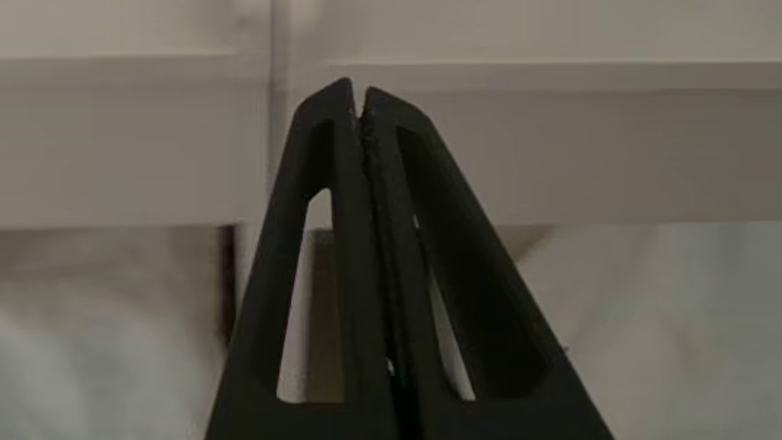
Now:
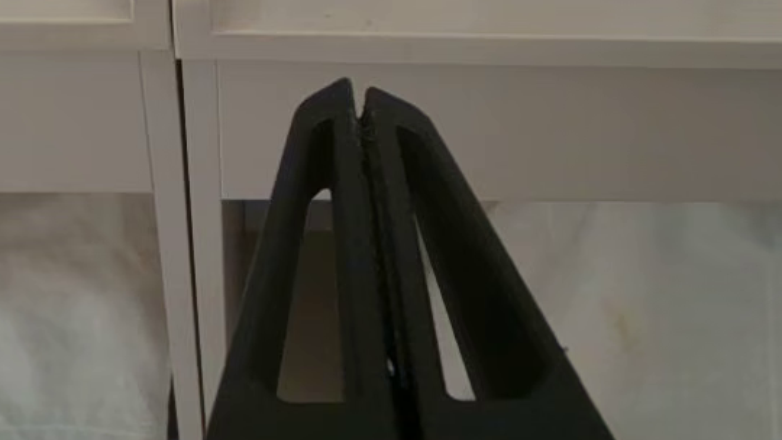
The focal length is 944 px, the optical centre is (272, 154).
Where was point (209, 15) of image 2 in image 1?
[318, 44]
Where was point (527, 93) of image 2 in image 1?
[636, 116]
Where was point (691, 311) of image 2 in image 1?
[750, 322]
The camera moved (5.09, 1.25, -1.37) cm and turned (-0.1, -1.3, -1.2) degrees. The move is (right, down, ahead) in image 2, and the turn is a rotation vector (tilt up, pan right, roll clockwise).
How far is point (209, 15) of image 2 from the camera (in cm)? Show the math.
In image 1: (318, 44)
Lens distortion: small
Corrected for the turn = (318, 44) rotated by (0.1, 1.3, 1.2) degrees = (342, 43)
Disparity in x = 342 - 209 = 133 px
Pixels from centre = 342 - 272 = 70 px
Depth = (focal length * move right - pixels from centre * move ahead) / disparity = (944 * 5.09 - 70 * (-1.37)) / 133 = (4804.96 - (-95.9)) / 133 = 4900.86 / 133 = 36.8 cm
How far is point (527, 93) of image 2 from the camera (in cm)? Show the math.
In image 1: (636, 116)
Lens distortion: small
Corrected for the turn = (636, 116) rotated by (0.1, 1.3, 1.2) degrees = (662, 122)
Disparity in x = 662 - 527 = 135 px
Pixels from centre = 662 - 272 = 390 px
Depth = (focal length * move right - pixels from centre * move ahead) / disparity = (944 * 5.09 - 390 * (-1.37)) / 135 = (4804.96 - (-534.3)) / 135 = 5339.26 / 135 = 39.6 cm
